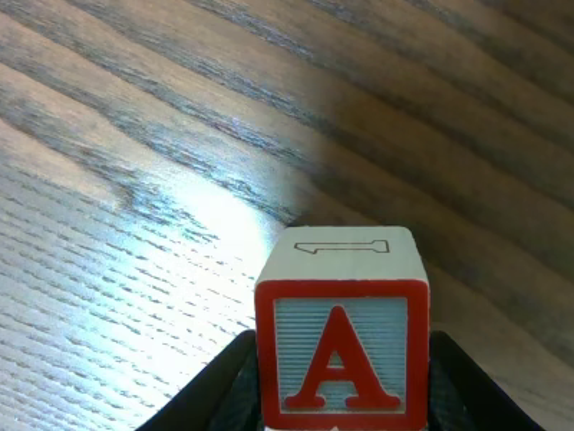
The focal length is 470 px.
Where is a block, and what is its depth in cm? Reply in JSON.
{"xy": [343, 280], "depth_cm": 7.8}
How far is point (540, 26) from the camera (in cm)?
9.5
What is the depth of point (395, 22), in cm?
9.6
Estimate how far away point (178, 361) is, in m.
0.12
